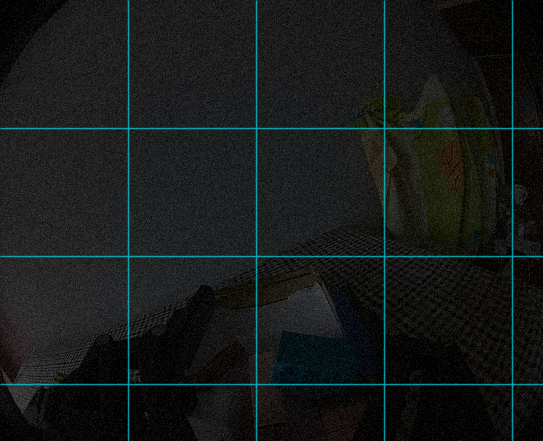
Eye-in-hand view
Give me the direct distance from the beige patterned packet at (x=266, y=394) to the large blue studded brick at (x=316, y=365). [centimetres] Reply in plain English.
Around 4.7cm.
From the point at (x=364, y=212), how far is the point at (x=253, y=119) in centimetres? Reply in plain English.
About 37.2cm.
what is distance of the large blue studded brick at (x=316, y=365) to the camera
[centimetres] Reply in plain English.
Maybe 12.0cm.
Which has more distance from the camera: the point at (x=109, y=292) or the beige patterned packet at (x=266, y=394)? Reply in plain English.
The point at (x=109, y=292) is further.
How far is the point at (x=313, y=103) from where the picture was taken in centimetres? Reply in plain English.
Around 42.4cm.
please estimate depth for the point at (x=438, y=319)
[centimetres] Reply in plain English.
Roughly 16.8cm.
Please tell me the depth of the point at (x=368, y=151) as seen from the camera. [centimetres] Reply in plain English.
Close to 46.8cm.
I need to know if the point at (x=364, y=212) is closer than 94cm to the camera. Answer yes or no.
yes
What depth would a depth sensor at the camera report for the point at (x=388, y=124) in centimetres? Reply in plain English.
Close to 44.4cm.
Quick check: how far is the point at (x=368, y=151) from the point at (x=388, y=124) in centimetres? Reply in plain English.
About 10.7cm, straight-line.
